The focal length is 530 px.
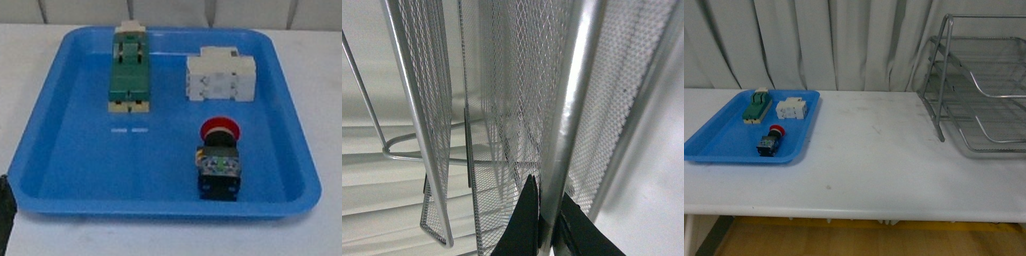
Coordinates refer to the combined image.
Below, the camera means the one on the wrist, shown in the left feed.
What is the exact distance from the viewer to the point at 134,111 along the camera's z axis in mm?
571

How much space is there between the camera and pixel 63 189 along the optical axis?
0.484m

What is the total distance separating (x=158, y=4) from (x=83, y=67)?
0.143 metres

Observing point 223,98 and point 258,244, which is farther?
point 223,98

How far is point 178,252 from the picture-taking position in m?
0.433

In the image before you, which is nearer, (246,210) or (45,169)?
(246,210)

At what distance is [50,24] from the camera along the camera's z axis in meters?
0.735

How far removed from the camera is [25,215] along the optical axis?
463 millimetres

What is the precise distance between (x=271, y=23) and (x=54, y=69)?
31.8 cm

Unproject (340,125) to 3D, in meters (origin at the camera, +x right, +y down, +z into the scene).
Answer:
(0.184, -0.003, 0.578)

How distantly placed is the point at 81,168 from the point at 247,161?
0.159 metres

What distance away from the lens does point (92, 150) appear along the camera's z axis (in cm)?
52.8

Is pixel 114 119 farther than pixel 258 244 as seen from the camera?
Yes

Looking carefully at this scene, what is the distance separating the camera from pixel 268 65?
60.4 cm

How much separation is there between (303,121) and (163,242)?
23.1 cm

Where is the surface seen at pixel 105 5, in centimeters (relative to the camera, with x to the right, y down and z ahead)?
(-9.1, -16.8, 71.2)

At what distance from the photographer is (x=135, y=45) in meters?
0.602
